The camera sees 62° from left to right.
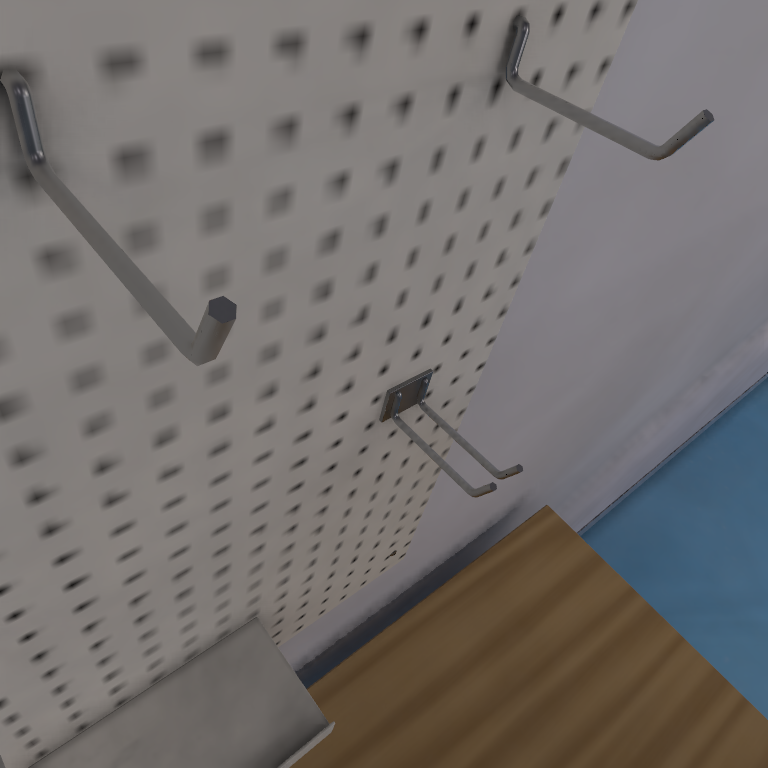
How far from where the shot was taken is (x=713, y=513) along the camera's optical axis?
2.101 meters

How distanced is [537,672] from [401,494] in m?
0.439

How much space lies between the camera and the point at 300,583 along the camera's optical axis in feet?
1.644

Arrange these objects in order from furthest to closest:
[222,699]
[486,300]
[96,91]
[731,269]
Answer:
[731,269] > [222,699] > [486,300] > [96,91]

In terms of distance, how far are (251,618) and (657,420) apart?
1.154 meters

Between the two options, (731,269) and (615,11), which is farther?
(731,269)

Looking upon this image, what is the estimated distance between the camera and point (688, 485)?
2.165 m

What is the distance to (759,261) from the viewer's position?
968mm

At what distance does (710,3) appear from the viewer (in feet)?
1.227

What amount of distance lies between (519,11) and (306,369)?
0.563 feet

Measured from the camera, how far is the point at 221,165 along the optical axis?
0.197m

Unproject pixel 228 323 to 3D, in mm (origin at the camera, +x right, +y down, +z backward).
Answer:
(-25, -10, -102)

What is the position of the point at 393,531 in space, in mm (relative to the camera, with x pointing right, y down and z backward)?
(9, 132, -571)

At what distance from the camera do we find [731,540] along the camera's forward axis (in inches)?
80.28

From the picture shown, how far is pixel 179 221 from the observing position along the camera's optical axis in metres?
0.201

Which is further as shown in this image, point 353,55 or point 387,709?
point 387,709

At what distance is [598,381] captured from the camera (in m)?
0.809

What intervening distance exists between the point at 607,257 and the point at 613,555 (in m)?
1.598

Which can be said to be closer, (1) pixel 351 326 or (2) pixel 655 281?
(1) pixel 351 326

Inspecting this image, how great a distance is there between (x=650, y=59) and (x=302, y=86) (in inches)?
10.62

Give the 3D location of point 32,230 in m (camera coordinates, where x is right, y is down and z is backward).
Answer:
(-0.095, -0.041, -0.172)

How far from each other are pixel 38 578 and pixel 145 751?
0.680 feet

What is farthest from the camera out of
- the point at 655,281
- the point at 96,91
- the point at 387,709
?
the point at 387,709
